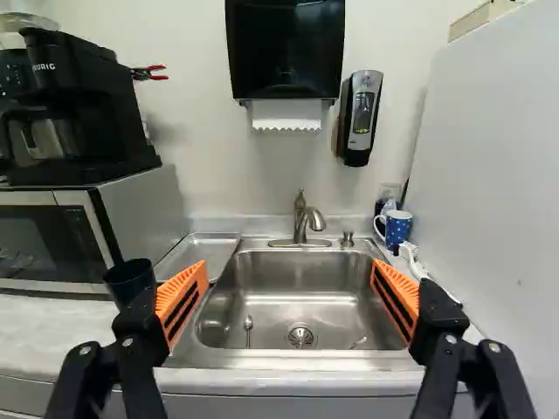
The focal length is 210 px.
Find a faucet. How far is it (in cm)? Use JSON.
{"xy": [307, 216], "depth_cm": 65.2}
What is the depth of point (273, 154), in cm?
82.9
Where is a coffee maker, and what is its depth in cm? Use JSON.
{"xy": [72, 127], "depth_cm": 55.9}
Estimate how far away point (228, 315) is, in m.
0.702
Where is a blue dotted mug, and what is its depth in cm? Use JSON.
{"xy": [396, 220], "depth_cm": 74.9}
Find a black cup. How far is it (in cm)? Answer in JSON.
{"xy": [125, 288], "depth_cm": 41.0}
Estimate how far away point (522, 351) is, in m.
0.379
